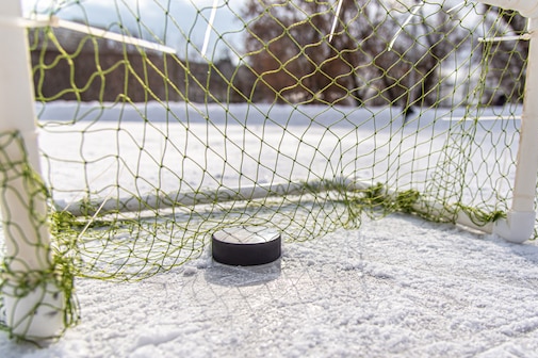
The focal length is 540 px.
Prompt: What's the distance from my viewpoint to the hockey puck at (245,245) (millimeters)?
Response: About 583mm.

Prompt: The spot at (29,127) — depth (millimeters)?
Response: About 458mm.

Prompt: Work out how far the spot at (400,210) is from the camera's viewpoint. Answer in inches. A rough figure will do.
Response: About 31in.

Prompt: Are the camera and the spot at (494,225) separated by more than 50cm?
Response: Yes.

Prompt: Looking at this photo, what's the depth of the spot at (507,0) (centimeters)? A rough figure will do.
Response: About 63cm.

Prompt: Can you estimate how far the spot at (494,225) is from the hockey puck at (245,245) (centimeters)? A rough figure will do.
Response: About 32cm.

